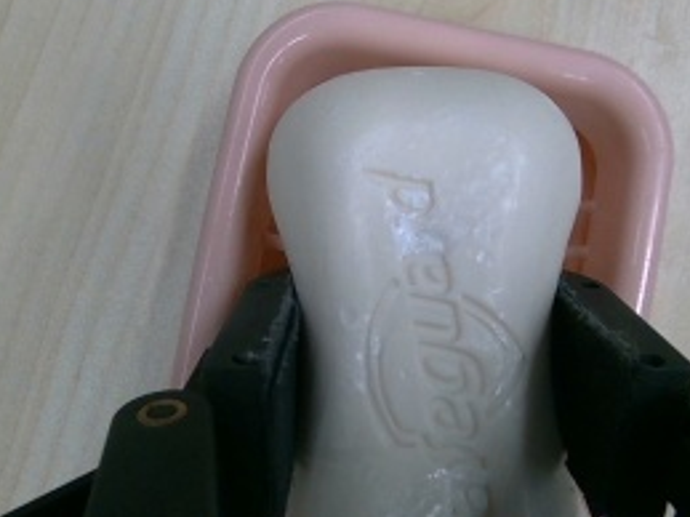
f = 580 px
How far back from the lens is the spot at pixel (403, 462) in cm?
6.9cm
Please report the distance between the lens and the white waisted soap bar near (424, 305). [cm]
7.2cm
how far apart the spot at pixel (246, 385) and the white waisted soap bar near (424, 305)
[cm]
2.4cm
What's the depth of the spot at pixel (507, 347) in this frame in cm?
7.3cm
